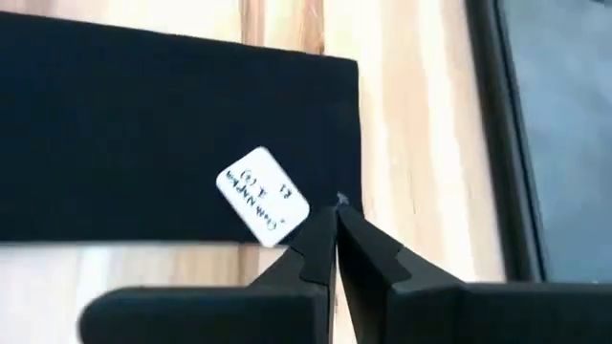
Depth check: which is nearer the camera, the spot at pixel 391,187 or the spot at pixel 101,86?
The spot at pixel 101,86
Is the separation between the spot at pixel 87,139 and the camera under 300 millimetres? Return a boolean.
True
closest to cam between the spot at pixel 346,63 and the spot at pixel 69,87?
The spot at pixel 69,87
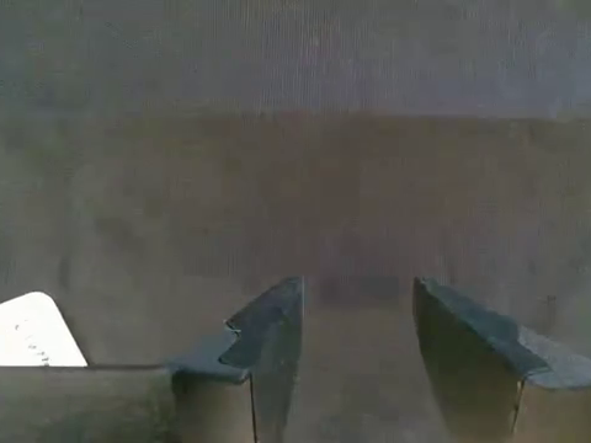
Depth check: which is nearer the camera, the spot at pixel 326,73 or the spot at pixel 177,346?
The spot at pixel 326,73
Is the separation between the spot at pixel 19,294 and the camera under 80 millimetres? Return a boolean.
False
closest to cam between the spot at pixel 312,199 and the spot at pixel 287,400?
The spot at pixel 287,400
